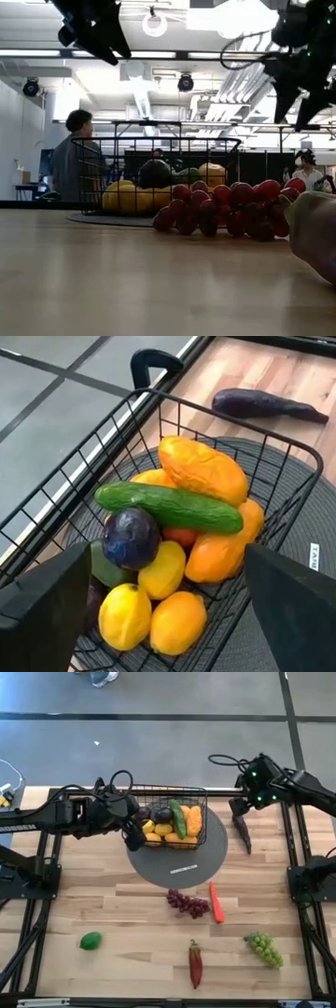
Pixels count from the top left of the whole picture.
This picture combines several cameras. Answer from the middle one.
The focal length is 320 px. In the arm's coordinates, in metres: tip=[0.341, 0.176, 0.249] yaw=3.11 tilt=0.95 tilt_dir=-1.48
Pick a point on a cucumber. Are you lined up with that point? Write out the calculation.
Cucumber: pixel (168, 508)
Spot straight below the gripper: (197, 654)
Offset right in the image ≈ -0.017 m
Offset up in the image ≈ 0.137 m
Image right, in the arm's axes = (cos(yaw), sin(yaw)) = (cos(3.11), sin(3.11)) = (-1.000, 0.032)
Image up, in the arm's axes = (-sin(yaw), cos(yaw)) = (-0.032, -1.000)
Move = offset right × image right + offset up × image up = -0.017 × (-1.000, 0.032) + 0.137 × (-0.032, -1.000) = (0.013, -0.138) m
Target = tip + move = (0.341, 0.176) + (0.013, -0.138) = (0.354, 0.038) m
Length of the move = √(0.013² + (-0.138)²) = 0.139 m
Lined up (within 0.02 m)? 0.139 ≥ 0.02, so no
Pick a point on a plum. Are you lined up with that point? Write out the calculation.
Plum: pixel (130, 537)
Spot straight below the gripper: (197, 654)
Offset right in the image ≈ -0.053 m
Offset up in the image ≈ 0.098 m
Image right, in the arm's axes = (cos(yaw), sin(yaw)) = (cos(3.11), sin(3.11)) = (-1.000, 0.032)
Image up, in the arm's axes = (-sin(yaw), cos(yaw)) = (-0.032, -1.000)
Move = offset right × image right + offset up × image up = -0.053 × (-1.000, 0.032) + 0.098 × (-0.032, -1.000) = (0.050, -0.100) m
Target = tip + move = (0.341, 0.176) + (0.050, -0.100) = (0.391, 0.076) m
Length of the move = √(0.050² + (-0.100)²) = 0.112 m
Lined up (within 0.02 m)? 0.112 ≥ 0.02, so no
